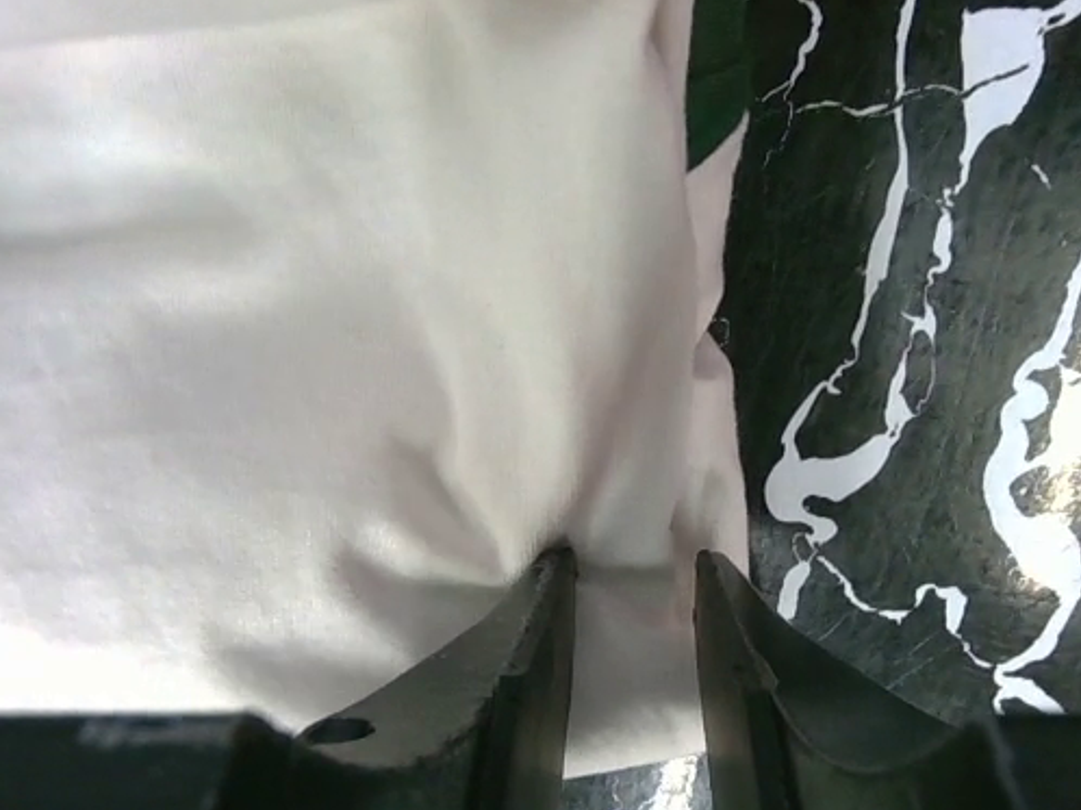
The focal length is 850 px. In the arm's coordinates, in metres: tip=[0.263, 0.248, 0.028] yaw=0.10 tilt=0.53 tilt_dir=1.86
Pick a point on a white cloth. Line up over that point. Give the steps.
White cloth: at (333, 239)
Going straight down, the gripper lands at: (632, 571)
Offset right in the image ≈ -0.046 m
Offset up in the image ≈ 0.057 m
Image right, in the arm's axes = (cos(yaw), sin(yaw)) = (cos(0.10), sin(0.10)) = (0.995, 0.100)
Image up, in the arm's axes = (-sin(yaw), cos(yaw)) = (-0.100, 0.995)
Move = offset right · image right + offset up · image up = -0.046 · (0.995, 0.100) + 0.057 · (-0.100, 0.995) = (-0.051, 0.052) m
Target = tip + move = (0.263, 0.248) + (-0.051, 0.052) = (0.212, 0.300) m
Distance to move = √((-0.051)² + 0.052²) = 0.073 m
Already lined up (within 0.02 m)? 0.073 ≥ 0.02, so no
